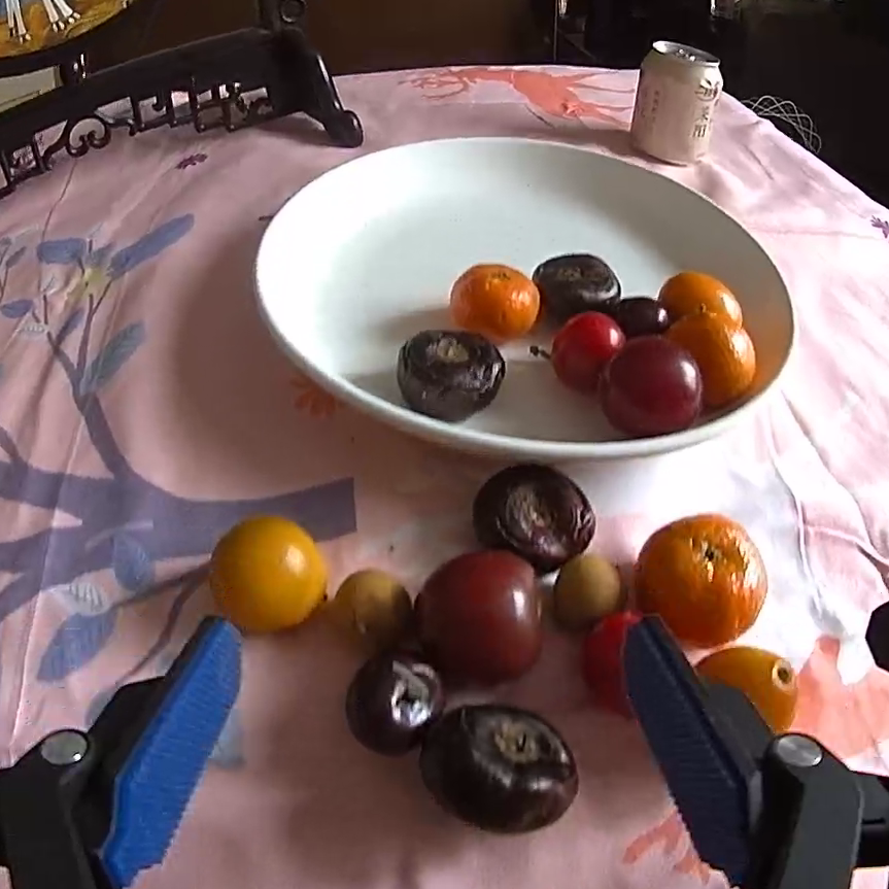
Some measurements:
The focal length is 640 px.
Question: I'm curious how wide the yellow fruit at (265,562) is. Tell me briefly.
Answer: The true width of the yellow fruit at (265,562) is 35 mm.

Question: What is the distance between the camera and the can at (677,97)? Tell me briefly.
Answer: The camera is separated from the can at (677,97) by 387 mm.

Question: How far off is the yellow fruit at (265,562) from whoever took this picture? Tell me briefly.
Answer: In this image, the depth of the yellow fruit at (265,562) is roughly 181 mm.

